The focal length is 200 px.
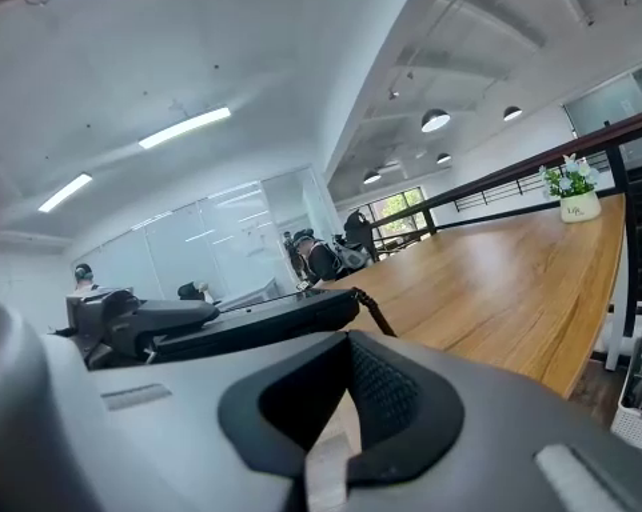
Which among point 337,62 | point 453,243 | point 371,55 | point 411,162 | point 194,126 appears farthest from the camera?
point 411,162

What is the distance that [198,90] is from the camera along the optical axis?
2.146m

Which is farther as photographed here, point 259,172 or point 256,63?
point 259,172

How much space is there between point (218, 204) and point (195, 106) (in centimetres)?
162.8

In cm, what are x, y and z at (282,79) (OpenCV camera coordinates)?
(-68.1, -265.4, 243.0)

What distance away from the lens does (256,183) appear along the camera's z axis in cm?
331.7

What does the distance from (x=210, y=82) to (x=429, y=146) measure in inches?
233.11

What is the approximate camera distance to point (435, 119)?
2.386m

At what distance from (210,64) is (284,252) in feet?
9.820

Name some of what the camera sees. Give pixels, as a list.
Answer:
- telephone (232,319)

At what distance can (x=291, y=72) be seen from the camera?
2350 millimetres

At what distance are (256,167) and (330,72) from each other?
2002 millimetres

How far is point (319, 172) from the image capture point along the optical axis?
11.293 feet

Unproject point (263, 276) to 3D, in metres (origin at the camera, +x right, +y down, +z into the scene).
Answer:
(-0.955, 0.351, 3.389)

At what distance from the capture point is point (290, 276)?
343.5 cm

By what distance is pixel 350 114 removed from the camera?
1834mm

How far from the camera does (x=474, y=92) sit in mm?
3364

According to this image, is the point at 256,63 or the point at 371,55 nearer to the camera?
the point at 371,55
